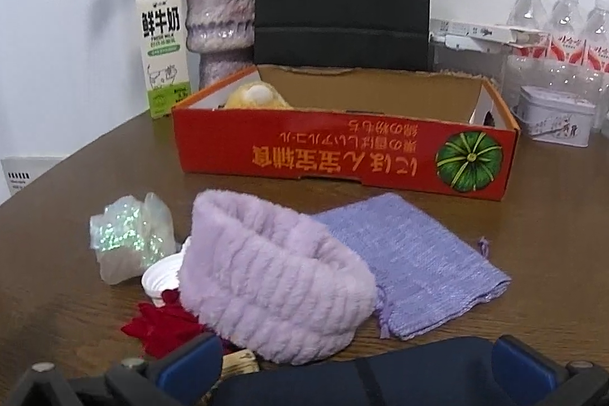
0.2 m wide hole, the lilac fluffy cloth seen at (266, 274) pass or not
Yes.
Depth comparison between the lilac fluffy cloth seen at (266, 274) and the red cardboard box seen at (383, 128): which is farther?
The red cardboard box is further away.
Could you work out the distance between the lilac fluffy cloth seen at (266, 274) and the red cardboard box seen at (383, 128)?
Close to 21.4 cm.
